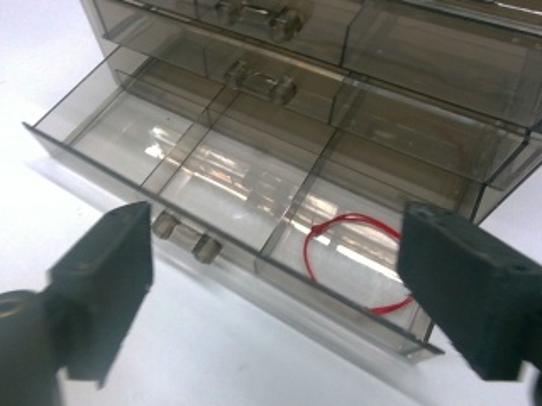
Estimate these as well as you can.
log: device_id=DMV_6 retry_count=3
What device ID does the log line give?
The device ID is DMV_6.
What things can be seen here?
A see-through smoky plastic drawer unit, a red cord, a white surface and two dark gripper fingers.
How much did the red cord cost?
Can't tell from the photo.
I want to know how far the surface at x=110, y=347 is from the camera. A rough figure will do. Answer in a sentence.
From the viewpoint of this photo, the surface at x=110, y=347 is 69 mm away.
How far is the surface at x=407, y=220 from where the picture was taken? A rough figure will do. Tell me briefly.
The surface at x=407, y=220 sits 96 mm from the camera.
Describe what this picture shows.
A gripper is in front of a see-through, smoky plastic drawer unit on a white surface, with one drawer pulled open and a thin red cord lying inside it.
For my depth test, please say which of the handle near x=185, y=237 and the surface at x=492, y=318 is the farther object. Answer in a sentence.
Comparing how far the handle near x=185, y=237 and the surface at x=492, y=318 are from the camera, the farther is the handle near x=185, y=237.
